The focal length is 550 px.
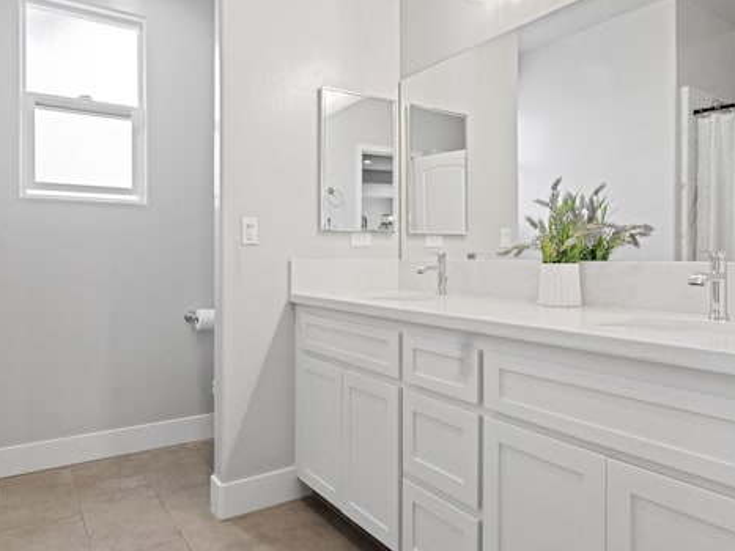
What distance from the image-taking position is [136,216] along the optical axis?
3061 millimetres

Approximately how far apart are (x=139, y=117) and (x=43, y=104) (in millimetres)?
444

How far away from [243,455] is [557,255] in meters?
1.51

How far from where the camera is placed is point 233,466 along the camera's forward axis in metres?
2.34

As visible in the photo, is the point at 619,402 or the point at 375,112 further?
the point at 375,112

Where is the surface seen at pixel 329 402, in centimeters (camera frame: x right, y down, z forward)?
(-14, 49, 216)

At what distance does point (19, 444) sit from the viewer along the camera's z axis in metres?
2.79

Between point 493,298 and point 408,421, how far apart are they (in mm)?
728

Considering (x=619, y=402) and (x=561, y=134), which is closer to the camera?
(x=619, y=402)

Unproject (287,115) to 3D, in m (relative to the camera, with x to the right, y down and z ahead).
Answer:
(-0.35, -0.70, 2.42)

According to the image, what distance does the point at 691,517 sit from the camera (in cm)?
98

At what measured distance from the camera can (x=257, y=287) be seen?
2.37 metres

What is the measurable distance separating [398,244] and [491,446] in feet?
4.88

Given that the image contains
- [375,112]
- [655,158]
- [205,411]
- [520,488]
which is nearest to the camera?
[520,488]

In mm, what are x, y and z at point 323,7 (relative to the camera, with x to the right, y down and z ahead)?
(-198, -1225, 2492)

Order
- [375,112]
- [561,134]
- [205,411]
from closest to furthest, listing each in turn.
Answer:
[561,134]
[375,112]
[205,411]

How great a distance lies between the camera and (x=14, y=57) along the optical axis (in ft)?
8.92

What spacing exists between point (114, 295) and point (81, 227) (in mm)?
386

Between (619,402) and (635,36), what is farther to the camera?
(635,36)

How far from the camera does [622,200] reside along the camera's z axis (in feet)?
5.81

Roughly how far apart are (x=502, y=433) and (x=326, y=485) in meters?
1.05

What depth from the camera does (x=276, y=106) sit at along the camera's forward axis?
239 centimetres

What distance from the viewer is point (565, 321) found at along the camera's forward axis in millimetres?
1379
